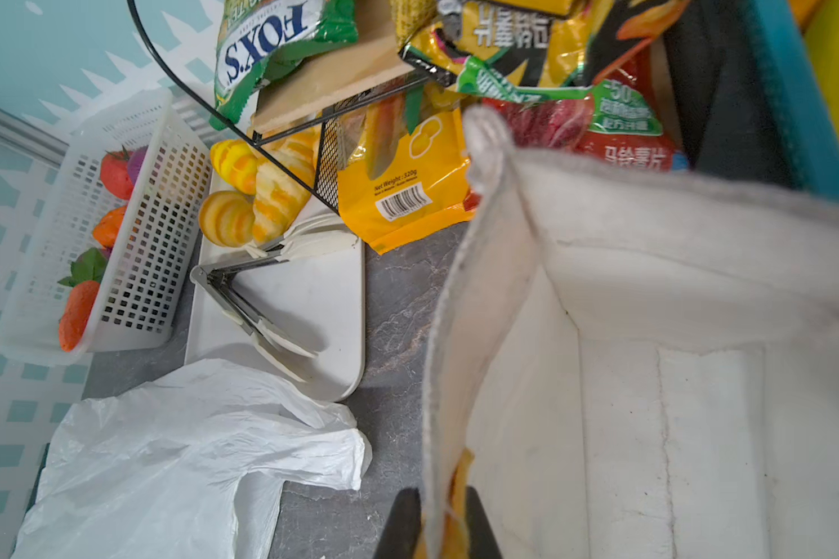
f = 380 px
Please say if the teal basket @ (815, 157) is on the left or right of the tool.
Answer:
right
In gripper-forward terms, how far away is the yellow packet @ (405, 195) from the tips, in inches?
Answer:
9.9 inches
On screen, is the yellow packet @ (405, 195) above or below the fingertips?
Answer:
above
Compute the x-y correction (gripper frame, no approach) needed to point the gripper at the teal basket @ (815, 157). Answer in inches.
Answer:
right: 6.9 inches, up: 2.5 inches
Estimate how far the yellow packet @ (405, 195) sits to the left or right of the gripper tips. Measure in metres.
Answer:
left: 0.024 metres
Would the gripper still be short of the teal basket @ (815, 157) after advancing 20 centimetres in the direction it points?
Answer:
no
